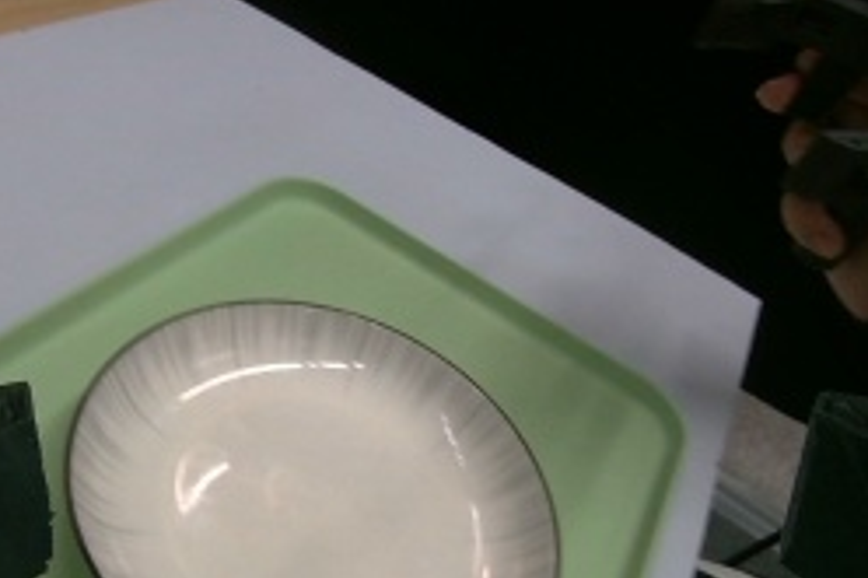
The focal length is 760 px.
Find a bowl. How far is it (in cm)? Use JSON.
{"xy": [313, 509], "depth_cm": 29.7}
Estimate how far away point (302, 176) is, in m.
0.446
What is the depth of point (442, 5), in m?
0.970
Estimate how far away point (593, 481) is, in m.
0.364
